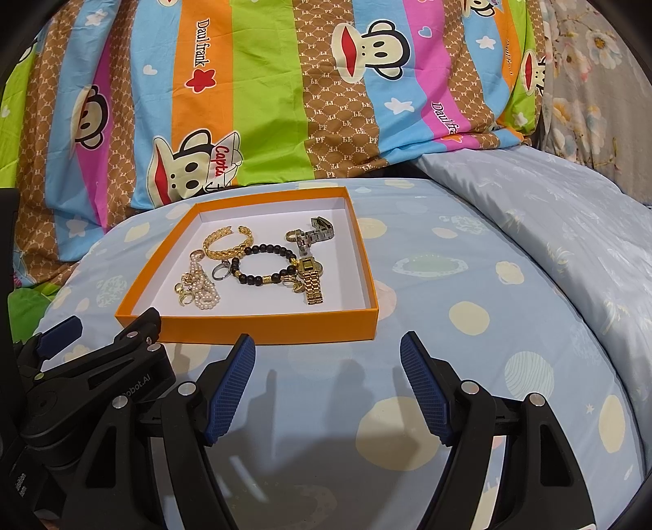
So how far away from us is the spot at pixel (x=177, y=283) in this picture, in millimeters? 221 mm.
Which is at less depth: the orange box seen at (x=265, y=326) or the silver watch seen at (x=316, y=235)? The orange box.
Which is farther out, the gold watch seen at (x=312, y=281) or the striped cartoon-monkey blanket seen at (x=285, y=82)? The striped cartoon-monkey blanket.
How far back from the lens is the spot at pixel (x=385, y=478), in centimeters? 9.7 cm.
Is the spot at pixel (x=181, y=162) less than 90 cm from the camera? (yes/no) Yes.
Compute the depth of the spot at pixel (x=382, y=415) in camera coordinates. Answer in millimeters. 127 mm.
